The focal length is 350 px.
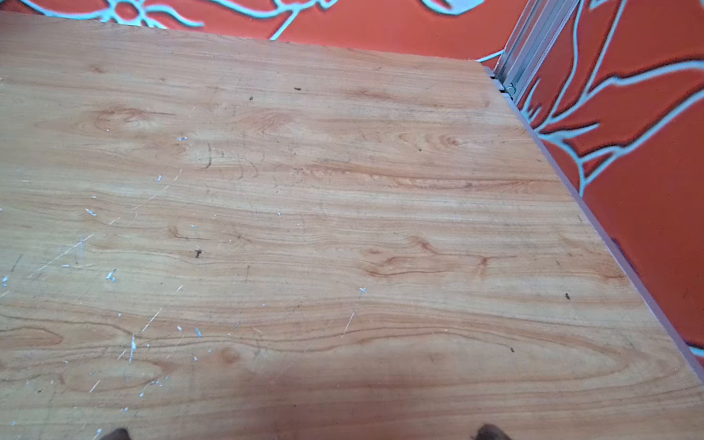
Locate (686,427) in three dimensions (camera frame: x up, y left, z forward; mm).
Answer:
(-102, -171, 201)

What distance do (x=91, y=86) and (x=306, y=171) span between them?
0.654 feet

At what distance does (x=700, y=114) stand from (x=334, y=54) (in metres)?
0.31

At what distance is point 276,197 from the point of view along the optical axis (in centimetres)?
24.2

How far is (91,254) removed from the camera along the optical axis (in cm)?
18.1

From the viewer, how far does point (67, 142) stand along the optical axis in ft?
0.76

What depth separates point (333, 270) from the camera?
0.697 ft

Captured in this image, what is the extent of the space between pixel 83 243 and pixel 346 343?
0.16 meters

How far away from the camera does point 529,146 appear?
35.4cm

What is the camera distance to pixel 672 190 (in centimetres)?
32.5

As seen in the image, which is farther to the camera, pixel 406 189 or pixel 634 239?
pixel 634 239

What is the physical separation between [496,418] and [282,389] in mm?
106

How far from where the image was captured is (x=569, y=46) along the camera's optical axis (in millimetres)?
427

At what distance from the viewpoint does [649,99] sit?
34.8 centimetres

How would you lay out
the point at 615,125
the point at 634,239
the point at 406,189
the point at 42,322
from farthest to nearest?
the point at 615,125, the point at 634,239, the point at 406,189, the point at 42,322

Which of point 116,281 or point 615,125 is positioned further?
point 615,125

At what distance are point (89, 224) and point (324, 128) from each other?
0.624ft

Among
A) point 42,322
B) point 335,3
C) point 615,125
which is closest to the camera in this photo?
point 42,322

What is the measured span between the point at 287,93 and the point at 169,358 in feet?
0.81

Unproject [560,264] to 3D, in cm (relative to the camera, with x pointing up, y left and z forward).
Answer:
(-3.0, -13.9, 26.1)

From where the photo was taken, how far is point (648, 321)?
0.804ft

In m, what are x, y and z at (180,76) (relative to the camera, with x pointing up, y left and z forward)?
(0.123, 0.159, 0.313)

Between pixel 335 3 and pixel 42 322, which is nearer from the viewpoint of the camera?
pixel 42 322
